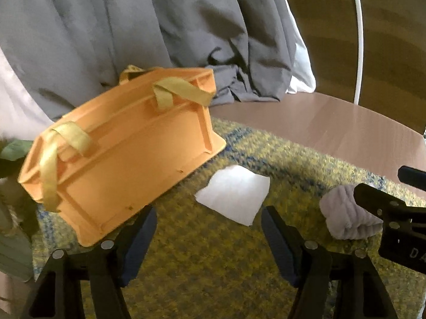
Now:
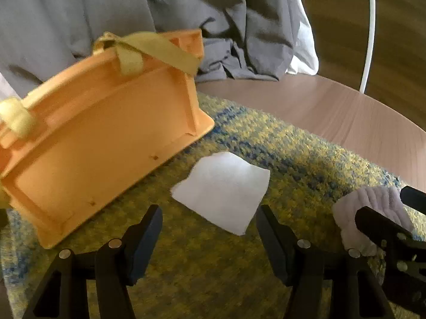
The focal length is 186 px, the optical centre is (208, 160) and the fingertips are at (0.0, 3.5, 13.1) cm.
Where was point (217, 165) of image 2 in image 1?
[229, 175]
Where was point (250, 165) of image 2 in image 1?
[255, 175]
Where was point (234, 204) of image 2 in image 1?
[243, 203]
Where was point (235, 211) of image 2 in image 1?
[244, 208]
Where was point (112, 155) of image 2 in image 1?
[148, 169]
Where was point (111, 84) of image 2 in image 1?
[149, 116]
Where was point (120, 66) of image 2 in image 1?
[157, 104]
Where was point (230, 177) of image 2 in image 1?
[239, 184]
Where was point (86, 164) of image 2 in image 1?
[126, 176]
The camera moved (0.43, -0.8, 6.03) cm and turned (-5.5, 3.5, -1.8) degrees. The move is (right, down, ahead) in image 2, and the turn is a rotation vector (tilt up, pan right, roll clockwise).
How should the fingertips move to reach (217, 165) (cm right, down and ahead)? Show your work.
In image 1: (229, 175)
Lens distortion: small
Corrected for the turn = (229, 175) rotated by (5.5, -3.5, 1.8) degrees = (217, 158)
Shift in y = 158 - 165 = -7 px, too small to triangulate
Depth: about 19.2 cm
Right of the camera = (x - centre x) * depth / focal length = (217 - 208) * 19.2 / 186 = 0.9 cm
Down from the camera = (y - centre y) * depth / focal length = (165 - 160) * 19.2 / 186 = 0.5 cm
Offset = (right, down, depth) - fingertips = (0.9, 0.5, 19.2) - (0.0, 3.5, 13.1) = (0.9, -3.0, 6.1) cm
Is that point where the fingertips would close? no
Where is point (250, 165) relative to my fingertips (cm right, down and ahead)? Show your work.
In image 1: (255, 175)
Lens distortion: small
Corrected for the turn = (255, 175) rotated by (5.5, -3.5, 1.8) degrees = (243, 158)
Shift in x = 243 - 250 = -7 px, too small to triangulate
Depth: about 18.6 cm
Right of the camera = (x - centre x) * depth / focal length = (250 - 208) * 18.6 / 186 = 4.2 cm
Down from the camera = (y - centre y) * depth / focal length = (165 - 160) * 18.6 / 186 = 0.5 cm
Offset = (right, down, depth) - fingertips = (4.2, 0.5, 18.6) - (0.0, 3.5, 13.1) = (4.2, -3.0, 5.5) cm
Is that point where the fingertips would close? no
